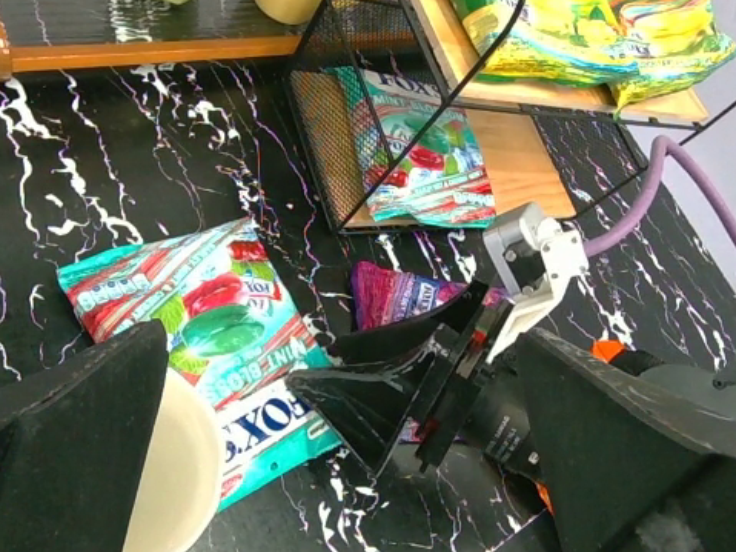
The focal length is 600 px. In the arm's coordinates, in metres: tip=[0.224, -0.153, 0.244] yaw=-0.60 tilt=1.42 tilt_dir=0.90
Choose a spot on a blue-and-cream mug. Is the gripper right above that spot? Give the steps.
Blue-and-cream mug: pixel (174, 472)
Where the gripper would land: (206, 447)
Offset right in the picture: about -0.012 m
Offset up in the picture: about -0.011 m
Picture right, in the arm's axes = (cos(yaw), sin(yaw)) = (cos(-0.60), sin(-0.60)) = (0.825, -0.565)
Picture up, in the arm's axes = (-sin(yaw), cos(yaw)) = (0.565, 0.825)
Move = offset right * picture right + offset up * picture up = -0.012 * (0.825, -0.565) + (-0.011) * (0.565, 0.825) = (-0.016, -0.002) m
Target = tip + move = (0.224, -0.153) + (-0.016, -0.002) = (0.208, -0.155) m
Length of the move = sqrt((-0.016)^2 + (-0.002)^2) = 0.016 m
Lined up (within 0.02 m)? 0.016 < 0.02, so yes
